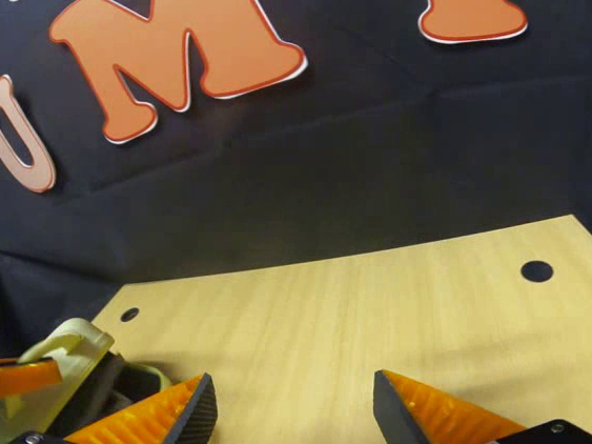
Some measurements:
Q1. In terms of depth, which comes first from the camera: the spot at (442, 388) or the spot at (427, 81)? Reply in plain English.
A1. The spot at (442, 388) is nearer the lens.

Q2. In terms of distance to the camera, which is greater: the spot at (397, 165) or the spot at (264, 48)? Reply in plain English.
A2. The spot at (397, 165) sits farther back.

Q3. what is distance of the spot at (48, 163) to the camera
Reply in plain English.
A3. About 0.532m.

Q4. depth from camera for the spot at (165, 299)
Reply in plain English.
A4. Roughly 0.712m from the viewpoint.

